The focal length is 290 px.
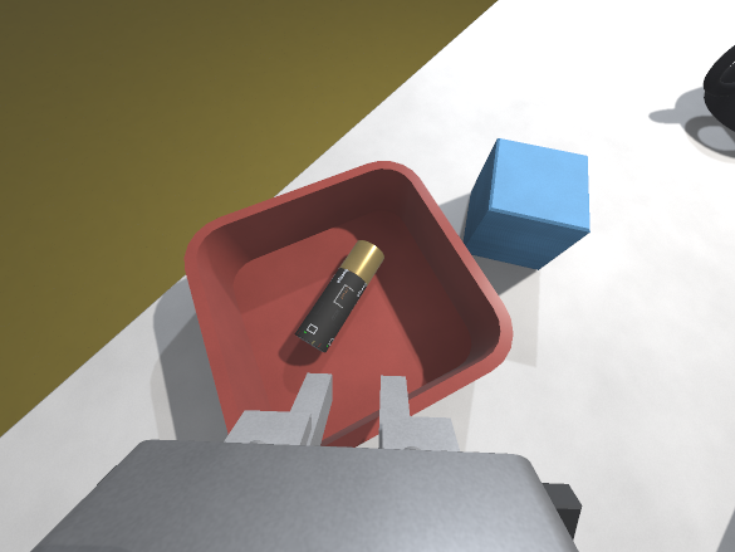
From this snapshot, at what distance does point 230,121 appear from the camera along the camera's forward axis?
143.9cm

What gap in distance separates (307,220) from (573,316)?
0.609 ft

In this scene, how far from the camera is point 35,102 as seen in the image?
1494 millimetres

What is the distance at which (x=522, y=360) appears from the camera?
179mm

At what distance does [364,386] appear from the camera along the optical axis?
17.2cm

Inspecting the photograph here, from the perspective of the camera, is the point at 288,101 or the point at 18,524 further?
the point at 288,101

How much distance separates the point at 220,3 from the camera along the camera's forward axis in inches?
71.20

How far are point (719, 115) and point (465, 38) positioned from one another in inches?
9.54

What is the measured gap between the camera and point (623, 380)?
17.3cm

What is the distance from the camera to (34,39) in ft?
5.505

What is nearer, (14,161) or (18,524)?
(18,524)

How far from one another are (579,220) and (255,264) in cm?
19.7

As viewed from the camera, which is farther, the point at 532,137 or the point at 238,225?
the point at 532,137

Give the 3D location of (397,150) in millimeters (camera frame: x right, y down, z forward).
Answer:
(25, -104, 242)

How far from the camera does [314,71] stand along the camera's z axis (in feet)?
5.165

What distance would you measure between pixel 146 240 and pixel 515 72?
137.7 cm

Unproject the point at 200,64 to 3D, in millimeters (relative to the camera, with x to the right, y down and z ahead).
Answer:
(-892, -1126, 1596)
